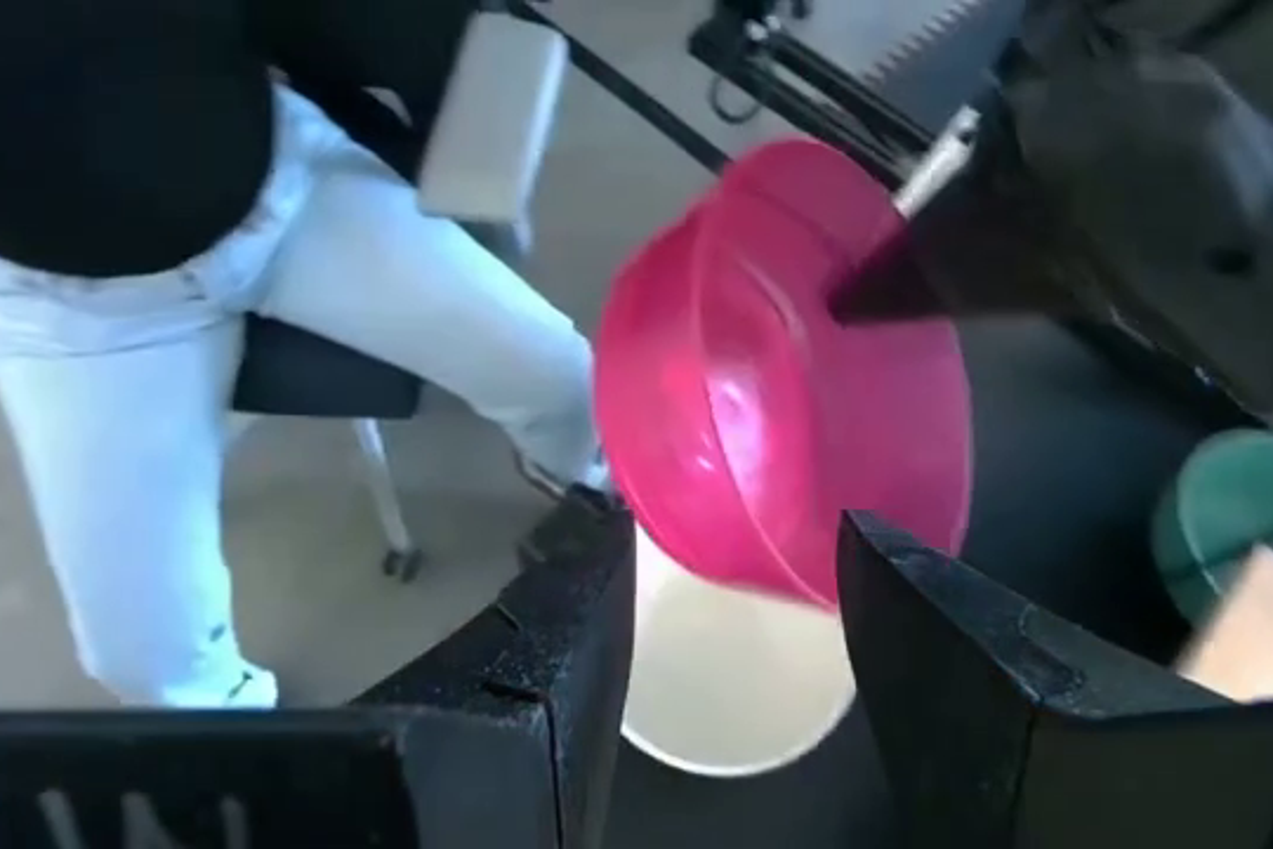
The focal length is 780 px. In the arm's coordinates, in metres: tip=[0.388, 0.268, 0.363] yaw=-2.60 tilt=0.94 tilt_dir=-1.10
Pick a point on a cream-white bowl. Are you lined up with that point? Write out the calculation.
Cream-white bowl: pixel (734, 673)
Where the gripper would land if it went straight down: (636, 824)
Offset right in the picture ~ 0.052 m
Offset up in the picture ~ 0.076 m
Picture right, in the arm's axes = (cos(yaw), sin(yaw)) = (cos(-2.60), sin(-2.60)) = (-0.857, -0.516)
Picture up, in the arm's axes = (-sin(yaw), cos(yaw)) = (0.516, -0.857)
Move = offset right * picture right + offset up * picture up = 0.052 * (-0.857, -0.516) + 0.076 * (0.516, -0.857) = (-0.005, -0.092) m
Goal = tip + move = (0.388, 0.268) + (-0.005, -0.092) = (0.383, 0.176) m
Length of the move = sqrt((-0.005)**2 + (-0.092)**2) = 0.092 m
Lined up (within 0.02 m)? 0.092 >= 0.02, so no
